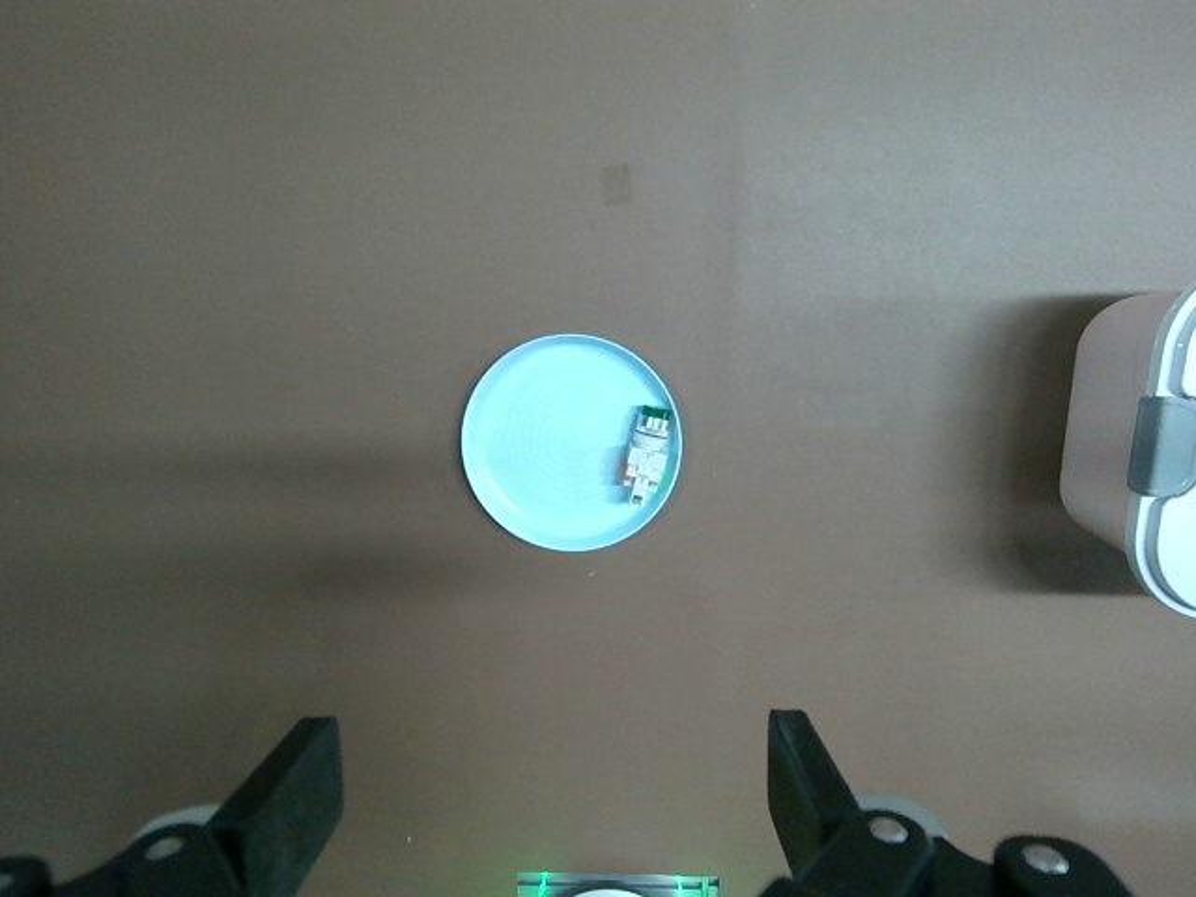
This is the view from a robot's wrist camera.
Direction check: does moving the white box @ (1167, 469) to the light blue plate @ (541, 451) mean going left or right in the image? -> left
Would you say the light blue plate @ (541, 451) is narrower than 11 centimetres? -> no
